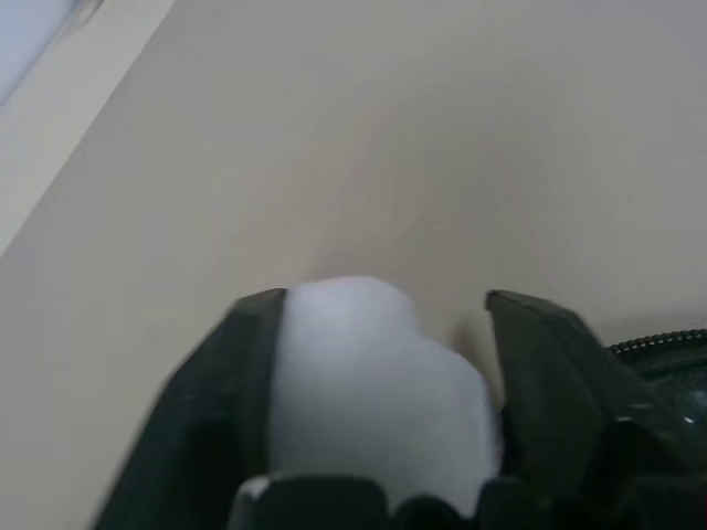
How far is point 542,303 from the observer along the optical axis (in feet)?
0.28

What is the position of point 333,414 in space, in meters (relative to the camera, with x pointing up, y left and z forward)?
(-0.027, 0.004, 0.081)

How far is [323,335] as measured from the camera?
0.09m

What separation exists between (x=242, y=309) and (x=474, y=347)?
0.167 ft

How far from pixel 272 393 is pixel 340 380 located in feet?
0.04

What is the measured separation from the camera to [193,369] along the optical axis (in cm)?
6.8

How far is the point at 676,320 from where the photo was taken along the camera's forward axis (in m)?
0.09

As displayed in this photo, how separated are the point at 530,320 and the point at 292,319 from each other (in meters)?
0.05

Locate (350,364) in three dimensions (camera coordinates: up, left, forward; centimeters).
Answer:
(-1.8, 0.0, 8.5)

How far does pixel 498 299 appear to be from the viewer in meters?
0.09

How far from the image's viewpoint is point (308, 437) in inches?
3.09

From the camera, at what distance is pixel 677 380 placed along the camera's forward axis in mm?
88

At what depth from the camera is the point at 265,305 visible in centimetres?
7.9

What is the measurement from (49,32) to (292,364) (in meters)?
0.51

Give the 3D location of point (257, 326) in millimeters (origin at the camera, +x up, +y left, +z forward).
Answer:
(-9, 16, 72)

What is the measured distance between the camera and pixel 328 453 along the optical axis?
7.7 cm
